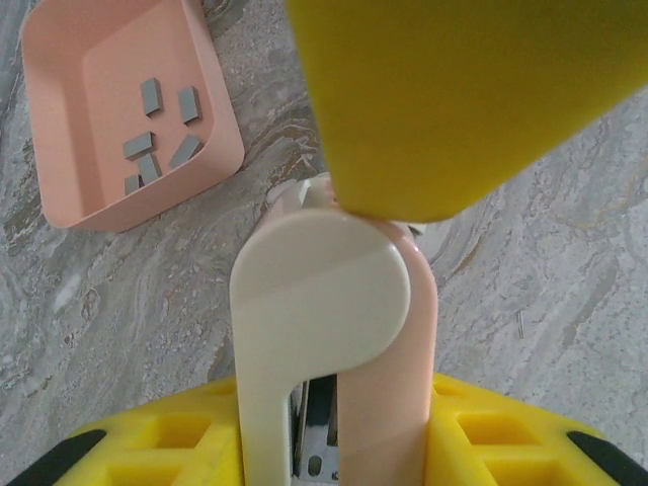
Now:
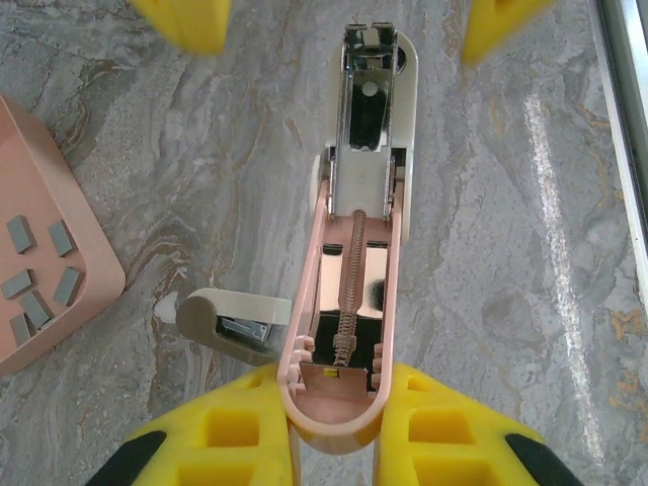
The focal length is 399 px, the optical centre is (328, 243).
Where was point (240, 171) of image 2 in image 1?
hidden
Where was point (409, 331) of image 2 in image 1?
[577, 276]
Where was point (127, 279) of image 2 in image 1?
[245, 158]
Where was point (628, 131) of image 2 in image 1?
out of view
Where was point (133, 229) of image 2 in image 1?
[262, 107]
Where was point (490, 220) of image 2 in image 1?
out of view
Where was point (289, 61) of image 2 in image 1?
out of view
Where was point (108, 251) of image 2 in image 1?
[233, 123]
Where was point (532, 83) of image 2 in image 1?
out of view
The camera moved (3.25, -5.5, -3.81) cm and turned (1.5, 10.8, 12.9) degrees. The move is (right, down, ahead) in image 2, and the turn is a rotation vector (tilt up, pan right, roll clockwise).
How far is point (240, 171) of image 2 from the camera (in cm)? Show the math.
In image 1: hidden, so can't triangulate
Depth by eye ≈ 27.6 cm
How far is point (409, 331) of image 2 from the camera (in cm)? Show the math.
In image 1: (577, 276)
Lens distortion: small
Corrected for the turn = (577, 276) rotated by (-1.5, -10.8, -12.9) degrees = (485, 240)
Parallax in y = 240 - 331 = -91 px
Pixels from centre = 240 - 243 = -3 px
Depth = (focal length * move down - pixels from centre * move ahead) / parallax = (399 * (-5.5) - (-3) * (-3.81)) / (-91) = (-2194.5 - 11.43) / (-91) = -2205.93 / (-91) = 24.2 cm
